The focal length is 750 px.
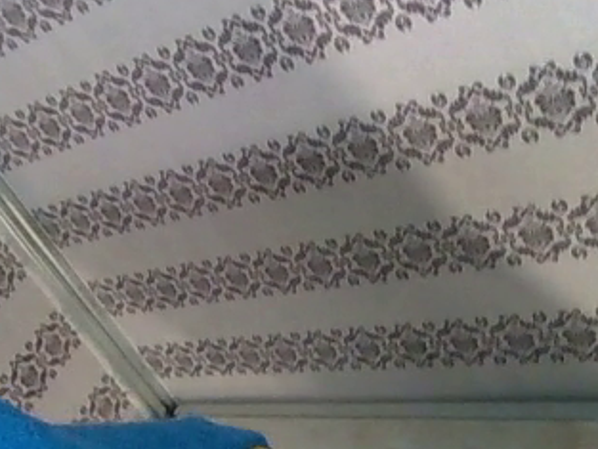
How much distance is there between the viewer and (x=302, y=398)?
3.360ft

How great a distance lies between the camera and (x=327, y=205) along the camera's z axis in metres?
0.81

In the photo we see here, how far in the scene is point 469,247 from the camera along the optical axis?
0.78m

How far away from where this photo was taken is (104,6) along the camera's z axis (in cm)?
73.2

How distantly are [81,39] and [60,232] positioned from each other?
1.054ft

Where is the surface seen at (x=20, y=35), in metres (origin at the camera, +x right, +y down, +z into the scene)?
(-0.307, -0.209, 0.790)

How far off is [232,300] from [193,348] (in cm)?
14.2

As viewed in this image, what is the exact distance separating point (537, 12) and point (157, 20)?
0.34m

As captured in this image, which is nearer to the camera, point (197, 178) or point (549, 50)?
point (549, 50)

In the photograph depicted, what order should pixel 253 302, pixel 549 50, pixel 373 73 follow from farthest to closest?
pixel 253 302 > pixel 373 73 > pixel 549 50

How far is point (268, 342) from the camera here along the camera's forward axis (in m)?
0.99

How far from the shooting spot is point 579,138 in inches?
26.11

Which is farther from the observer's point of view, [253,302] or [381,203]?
[253,302]

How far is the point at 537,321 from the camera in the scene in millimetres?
811

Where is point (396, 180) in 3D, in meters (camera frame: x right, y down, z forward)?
(0.093, -0.043, 0.757)

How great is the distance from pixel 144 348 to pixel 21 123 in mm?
398

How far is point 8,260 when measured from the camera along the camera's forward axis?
987mm

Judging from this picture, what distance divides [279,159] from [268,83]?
0.09 meters

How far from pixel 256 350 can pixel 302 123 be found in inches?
15.02

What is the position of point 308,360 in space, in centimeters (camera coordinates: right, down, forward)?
(0.9, 17.4, 98.6)

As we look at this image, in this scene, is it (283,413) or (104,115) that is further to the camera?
(283,413)

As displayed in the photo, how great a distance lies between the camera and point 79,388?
3.471ft

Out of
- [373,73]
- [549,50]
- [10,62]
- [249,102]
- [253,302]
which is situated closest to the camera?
[549,50]
